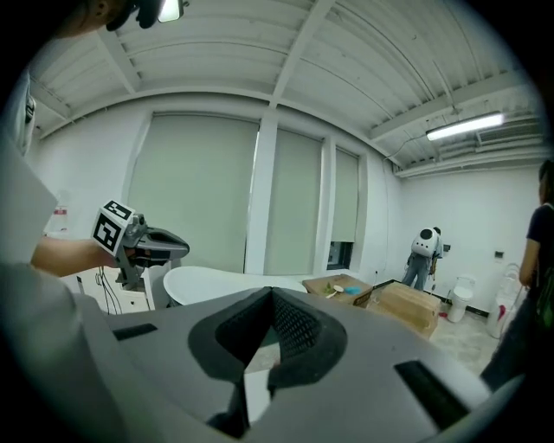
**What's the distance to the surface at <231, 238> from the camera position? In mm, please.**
Approx. 1504 millimeters

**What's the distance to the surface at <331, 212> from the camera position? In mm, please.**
Approx. 1698 millimeters

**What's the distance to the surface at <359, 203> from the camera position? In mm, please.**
Approx. 2055 millimeters

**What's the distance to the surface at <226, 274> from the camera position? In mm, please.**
Approx. 1317 millimeters

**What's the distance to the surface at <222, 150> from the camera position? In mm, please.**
Approx. 1410 millimeters

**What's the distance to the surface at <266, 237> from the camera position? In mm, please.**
Approx. 1487 millimeters

